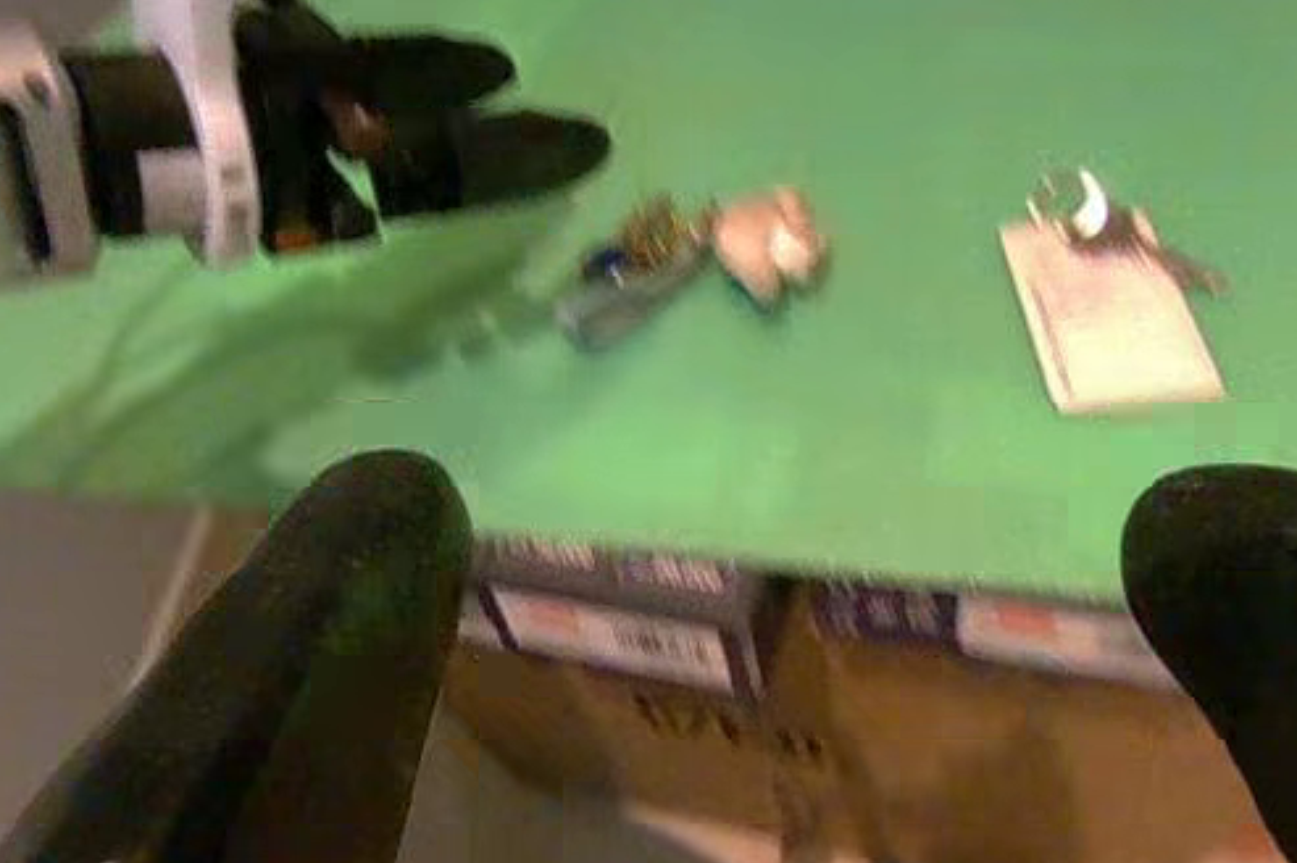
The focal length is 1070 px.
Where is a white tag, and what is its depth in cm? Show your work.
Pixel: (1114, 327)
Opposite edges: (1031, 338), (1180, 292)
Span in pixels = sqrt((1180 - 1031)^2 + (338 - 292)^2) = 156 px
True span: about 5.0 cm
Distance from the camera = focal length * true span / span in pixels = 1070 * 5.0 / 156 = 34.3 cm
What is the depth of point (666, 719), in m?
0.604
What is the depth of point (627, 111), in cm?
43.9
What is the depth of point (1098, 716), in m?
0.438
